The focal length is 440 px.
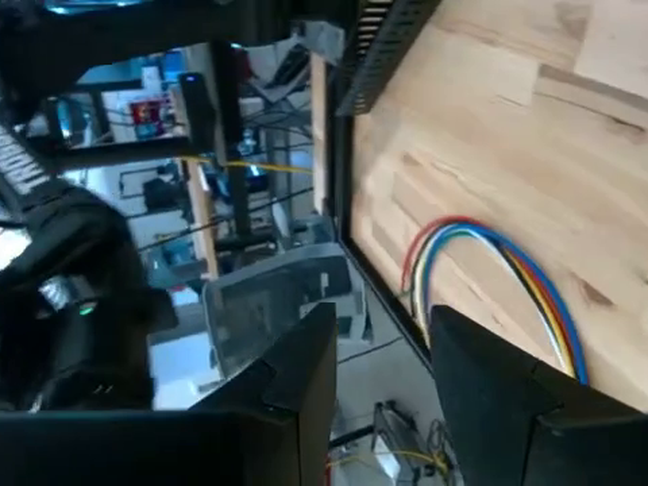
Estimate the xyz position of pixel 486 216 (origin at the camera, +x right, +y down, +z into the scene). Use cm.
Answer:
(15.7, -2.5, 41.1)

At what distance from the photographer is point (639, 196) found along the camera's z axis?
264 mm

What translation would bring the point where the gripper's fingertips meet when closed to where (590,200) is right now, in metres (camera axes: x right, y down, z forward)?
(0.172, -0.050, 0.189)

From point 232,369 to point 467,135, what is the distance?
168.7 cm

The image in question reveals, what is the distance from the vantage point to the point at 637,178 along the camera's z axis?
0.860ft

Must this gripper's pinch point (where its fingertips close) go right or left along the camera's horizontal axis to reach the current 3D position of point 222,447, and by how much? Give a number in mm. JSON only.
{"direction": "left", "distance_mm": 26}

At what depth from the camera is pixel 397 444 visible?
2.836 m

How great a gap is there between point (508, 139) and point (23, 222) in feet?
1.226

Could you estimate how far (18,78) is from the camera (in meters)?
0.390

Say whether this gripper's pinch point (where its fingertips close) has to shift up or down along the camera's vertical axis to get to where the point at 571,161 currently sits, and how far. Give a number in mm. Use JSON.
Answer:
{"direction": "up", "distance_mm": 80}

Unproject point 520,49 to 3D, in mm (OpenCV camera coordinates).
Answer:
(153, -150, 329)

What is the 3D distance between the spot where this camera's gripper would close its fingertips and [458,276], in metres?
0.398

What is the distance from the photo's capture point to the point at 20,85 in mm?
392

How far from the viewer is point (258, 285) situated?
71.21 inches

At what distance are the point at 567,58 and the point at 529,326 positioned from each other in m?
0.225

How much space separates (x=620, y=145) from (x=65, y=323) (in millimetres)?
378

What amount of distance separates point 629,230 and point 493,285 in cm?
16.2

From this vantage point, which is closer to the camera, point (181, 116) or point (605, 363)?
point (605, 363)

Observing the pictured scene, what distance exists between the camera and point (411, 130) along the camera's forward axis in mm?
512

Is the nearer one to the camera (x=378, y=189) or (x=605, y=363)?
(x=605, y=363)

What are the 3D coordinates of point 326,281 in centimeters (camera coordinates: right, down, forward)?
(1.3, 16.4, 186.8)

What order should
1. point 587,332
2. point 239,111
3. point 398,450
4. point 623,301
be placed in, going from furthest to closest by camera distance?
point 398,450, point 239,111, point 587,332, point 623,301

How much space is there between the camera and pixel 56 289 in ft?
1.009

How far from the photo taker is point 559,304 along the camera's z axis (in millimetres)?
343

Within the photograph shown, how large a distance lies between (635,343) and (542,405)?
0.298m

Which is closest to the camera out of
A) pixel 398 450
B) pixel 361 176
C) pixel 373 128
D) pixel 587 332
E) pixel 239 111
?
pixel 587 332

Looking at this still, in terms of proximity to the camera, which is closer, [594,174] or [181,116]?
[594,174]
